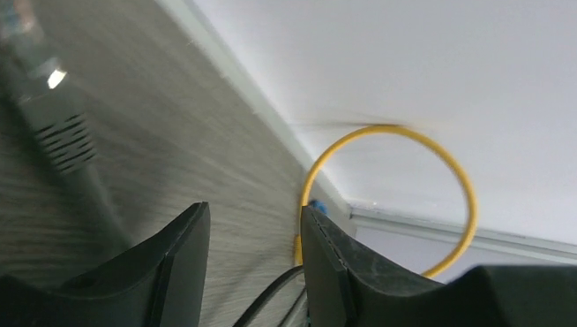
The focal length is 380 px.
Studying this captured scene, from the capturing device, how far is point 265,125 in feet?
0.798

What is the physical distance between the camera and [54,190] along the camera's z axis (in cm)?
10.2

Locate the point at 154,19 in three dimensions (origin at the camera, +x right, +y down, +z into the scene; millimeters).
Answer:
(-48, -51, 133)

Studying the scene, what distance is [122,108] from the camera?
123mm

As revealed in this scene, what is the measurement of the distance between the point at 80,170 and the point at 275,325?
0.817ft

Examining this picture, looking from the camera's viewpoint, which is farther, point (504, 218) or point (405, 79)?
point (504, 218)

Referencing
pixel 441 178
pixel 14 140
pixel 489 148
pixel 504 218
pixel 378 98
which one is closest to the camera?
pixel 14 140

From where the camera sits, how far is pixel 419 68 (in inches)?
7.64

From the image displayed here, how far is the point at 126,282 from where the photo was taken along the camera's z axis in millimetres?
71

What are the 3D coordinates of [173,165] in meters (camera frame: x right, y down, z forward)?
(-0.047, 0.001, 0.154)

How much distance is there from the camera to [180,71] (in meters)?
0.150

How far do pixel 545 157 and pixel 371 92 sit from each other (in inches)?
5.98

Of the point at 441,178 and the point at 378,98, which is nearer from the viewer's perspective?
the point at 378,98

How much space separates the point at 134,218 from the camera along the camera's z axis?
0.443 feet

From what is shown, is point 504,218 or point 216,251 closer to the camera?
point 216,251

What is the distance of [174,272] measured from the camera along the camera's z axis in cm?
8.4

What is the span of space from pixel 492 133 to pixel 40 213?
0.855 feet

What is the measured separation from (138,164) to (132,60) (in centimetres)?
3.6

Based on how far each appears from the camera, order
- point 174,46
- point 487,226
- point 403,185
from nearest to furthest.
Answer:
point 174,46
point 403,185
point 487,226

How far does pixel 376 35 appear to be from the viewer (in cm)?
17.3

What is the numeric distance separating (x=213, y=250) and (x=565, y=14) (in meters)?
0.176

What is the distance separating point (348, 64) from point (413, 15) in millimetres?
51

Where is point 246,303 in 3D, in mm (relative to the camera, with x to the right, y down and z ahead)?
(-28, 91, 247)
